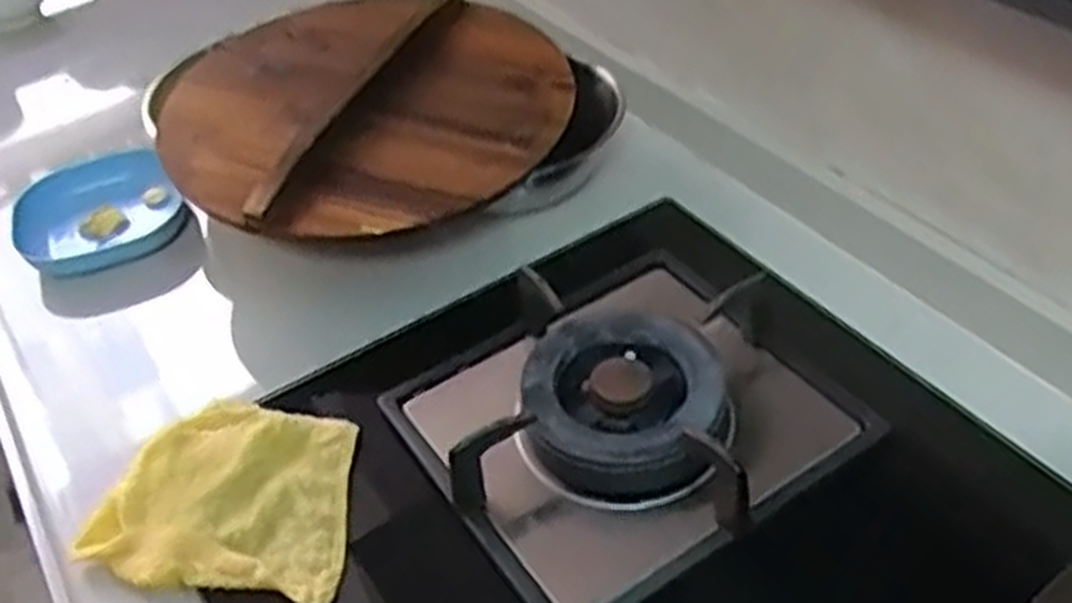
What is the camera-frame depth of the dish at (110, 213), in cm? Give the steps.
Edges: (12, 240), (177, 191)
Physical span across the line of sight ~ 15.5 cm
Span in pixels = sqrt((177 - 12)**2 + (240 - 191)**2) = 172 px
Focal length ~ 1020 px
Depth = focal length * physical span / span in pixels = 1020 * 15.5 / 172 = 91.9 cm
